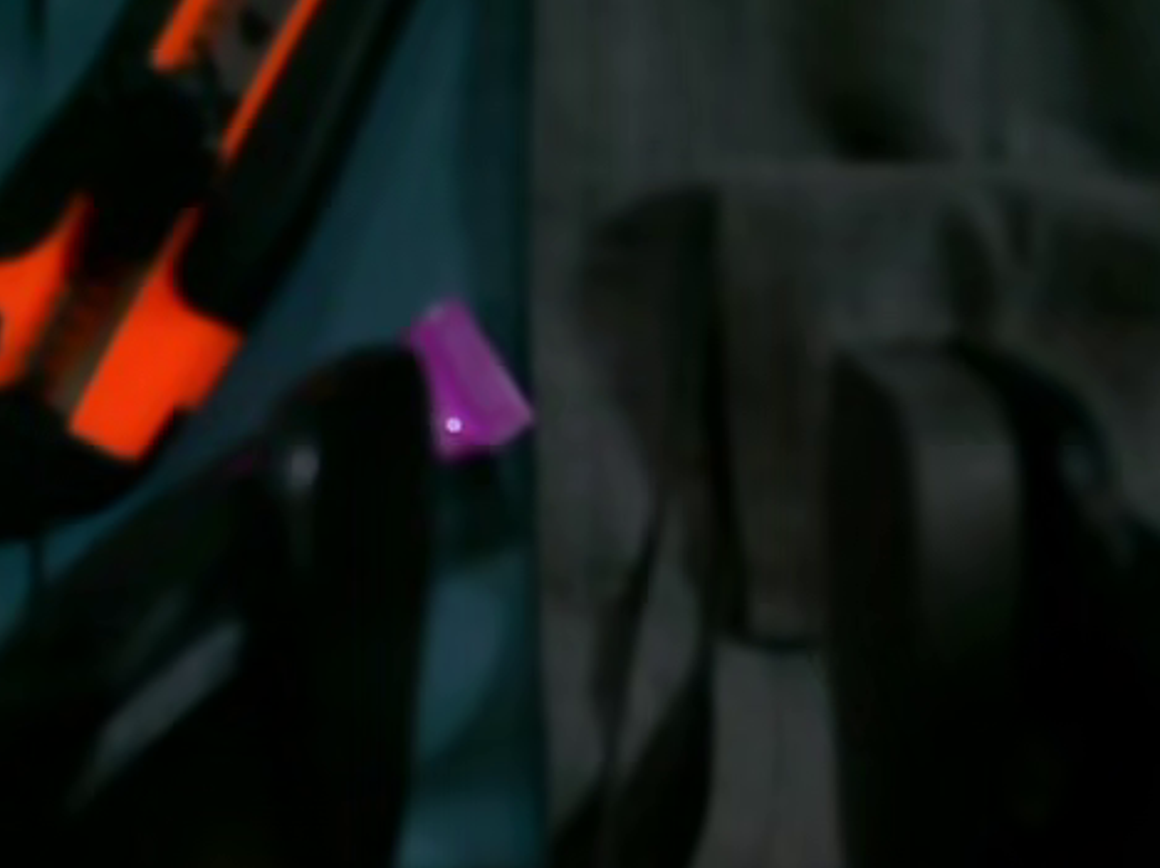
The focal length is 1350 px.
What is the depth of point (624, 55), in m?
0.20
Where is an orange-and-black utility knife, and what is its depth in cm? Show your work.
Pixel: (105, 288)
Opposite edges: (117, 26), (335, 162)
Apparent span = sqrt((335 - 117)**2 + (162 - 26)**2) = 257 px
Real span ~ 3.6 cm
Depth = focal length * real span / apparent span = 1350 * 3.6 / 257 = 18.9 cm
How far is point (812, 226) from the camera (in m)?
0.20
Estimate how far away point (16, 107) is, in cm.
20.8
